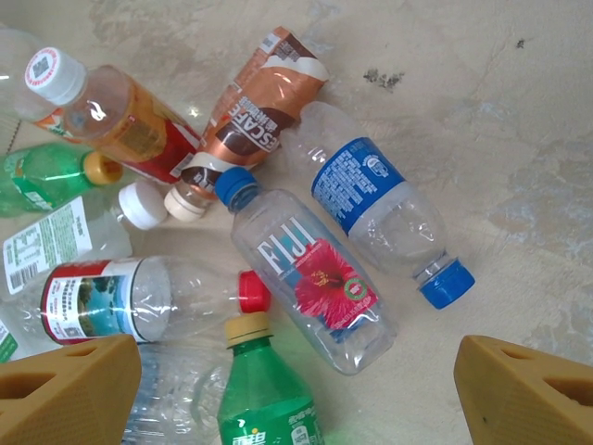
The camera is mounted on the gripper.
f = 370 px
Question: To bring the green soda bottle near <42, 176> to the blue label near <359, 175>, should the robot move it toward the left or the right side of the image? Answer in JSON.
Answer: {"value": "right"}

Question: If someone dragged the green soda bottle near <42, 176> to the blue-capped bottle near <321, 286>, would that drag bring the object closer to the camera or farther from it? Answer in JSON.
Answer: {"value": "closer"}

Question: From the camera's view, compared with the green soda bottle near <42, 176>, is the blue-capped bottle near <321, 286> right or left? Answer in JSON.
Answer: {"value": "right"}

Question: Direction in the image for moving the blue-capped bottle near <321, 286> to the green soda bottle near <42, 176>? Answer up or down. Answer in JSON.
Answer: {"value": "up"}

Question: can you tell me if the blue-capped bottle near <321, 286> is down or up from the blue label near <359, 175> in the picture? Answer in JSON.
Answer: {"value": "down"}

